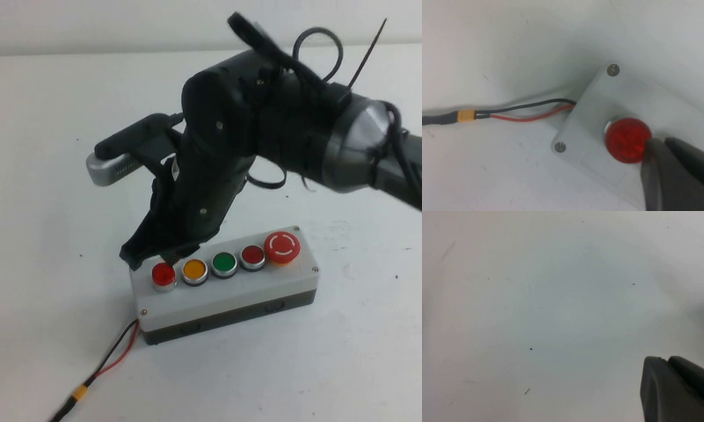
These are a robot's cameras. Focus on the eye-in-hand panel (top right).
I'm trying to tell which is farther from the camera, point x=505, y=181 or point x=577, y=121.

point x=505, y=181

Ranking point x=447, y=34 and the button switch at x=627, y=140 by distance from the camera, which comes out farther?

point x=447, y=34

Depth reading at point x=609, y=80?

163 millimetres

Can you tell how far point x=604, y=192 is from the camera?

241 millimetres

Which is closer: point x=692, y=53, point x=607, y=71?

point x=607, y=71

If you stretched a string from point x=609, y=80 straight to the button switch at x=627, y=140, how long would it be?

39 millimetres

